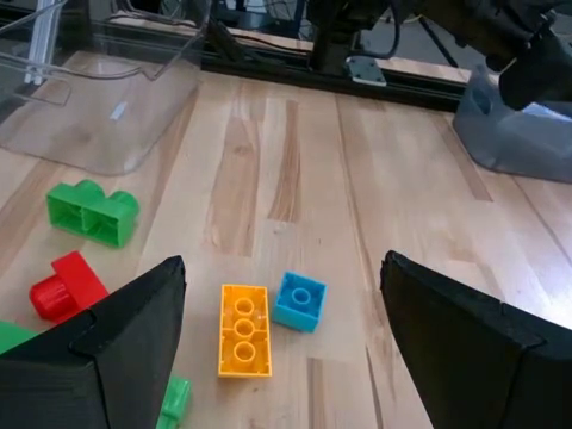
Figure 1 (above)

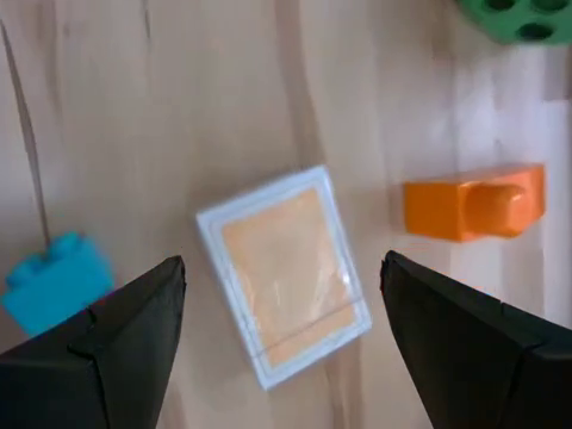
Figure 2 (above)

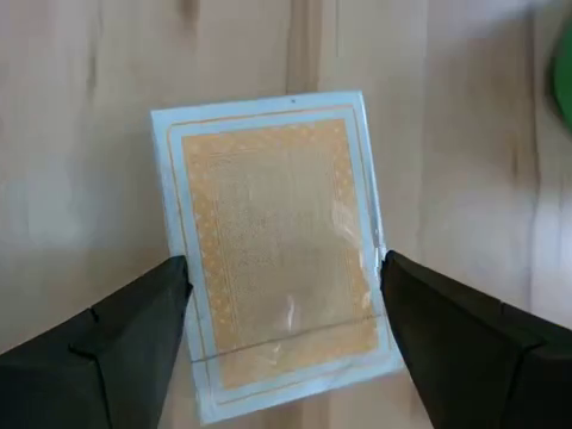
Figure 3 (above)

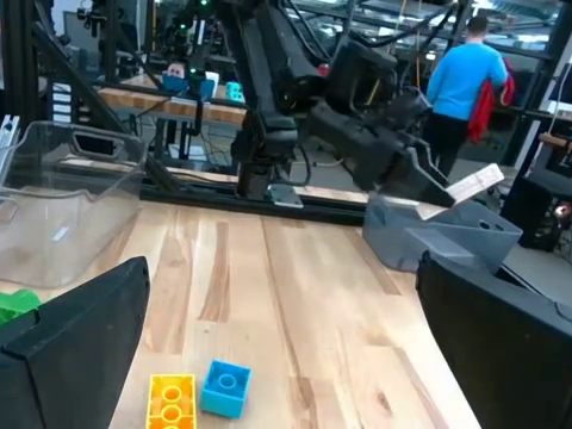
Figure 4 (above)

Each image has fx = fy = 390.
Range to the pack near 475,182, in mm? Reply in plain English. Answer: The pack near 475,182 sits 473 millimeters from the camera.
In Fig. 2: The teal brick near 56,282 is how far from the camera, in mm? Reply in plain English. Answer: The range from the camera to the teal brick near 56,282 is 134 millimeters.
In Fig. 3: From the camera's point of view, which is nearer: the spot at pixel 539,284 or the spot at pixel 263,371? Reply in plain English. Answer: Out of the spot at pixel 539,284 and the spot at pixel 263,371, closest to the camera is the spot at pixel 263,371.
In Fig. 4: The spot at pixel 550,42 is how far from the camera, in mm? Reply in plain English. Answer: In camera coordinates, the spot at pixel 550,42 has a depth of 4866 millimeters.
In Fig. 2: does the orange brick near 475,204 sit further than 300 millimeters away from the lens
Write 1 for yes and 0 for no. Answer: 0
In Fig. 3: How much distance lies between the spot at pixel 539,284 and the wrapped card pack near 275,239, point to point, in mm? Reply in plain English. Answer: The direct distance between the spot at pixel 539,284 and the wrapped card pack near 275,239 works out to 126 millimeters.
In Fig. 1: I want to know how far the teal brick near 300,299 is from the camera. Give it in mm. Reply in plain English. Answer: The range from the camera to the teal brick near 300,299 is 284 millimeters.
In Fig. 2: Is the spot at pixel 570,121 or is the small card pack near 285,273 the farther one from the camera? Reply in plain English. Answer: Out of the spot at pixel 570,121 and the small card pack near 285,273, the one further from the camera is the spot at pixel 570,121.
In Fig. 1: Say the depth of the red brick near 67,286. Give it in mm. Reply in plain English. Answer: Seen from the camera, the red brick near 67,286 lies at a depth of 236 millimeters.
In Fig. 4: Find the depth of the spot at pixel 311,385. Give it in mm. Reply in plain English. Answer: The spot at pixel 311,385 is at a depth of 336 millimeters.
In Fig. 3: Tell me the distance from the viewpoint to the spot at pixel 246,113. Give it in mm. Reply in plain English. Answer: The image puts the spot at pixel 246,113 at a depth of 114 millimeters.
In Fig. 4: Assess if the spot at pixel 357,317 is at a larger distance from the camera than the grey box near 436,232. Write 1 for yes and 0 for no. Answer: 0
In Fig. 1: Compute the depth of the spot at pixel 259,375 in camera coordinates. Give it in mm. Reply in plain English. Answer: From where the picture was taken, the spot at pixel 259,375 is about 231 millimeters away.
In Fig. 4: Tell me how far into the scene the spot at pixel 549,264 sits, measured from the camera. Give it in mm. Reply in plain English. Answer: The depth of the spot at pixel 549,264 is 2963 millimeters.
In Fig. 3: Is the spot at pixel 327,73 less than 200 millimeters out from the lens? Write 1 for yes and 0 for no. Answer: 1
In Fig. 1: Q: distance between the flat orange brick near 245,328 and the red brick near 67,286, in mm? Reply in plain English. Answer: Taking depth into account, the flat orange brick near 245,328 and the red brick near 67,286 are 117 millimeters apart.
